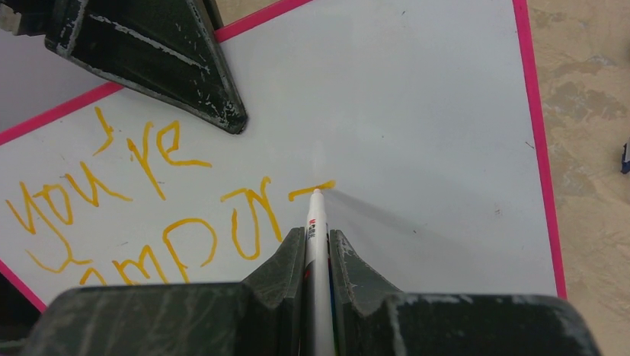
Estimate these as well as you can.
> How far into the scene is point x=87, y=146, counting from the camera?
18.1 centimetres.
> Check if point x=336, y=232 is closer to camera than point x=87, y=222. Yes or no?
Yes.
> Estimate how far from the lens point x=376, y=13 is.
15.2 centimetres.
> Length of the straight line joining point x=87, y=146 and point x=526, y=222?
25.1 centimetres.
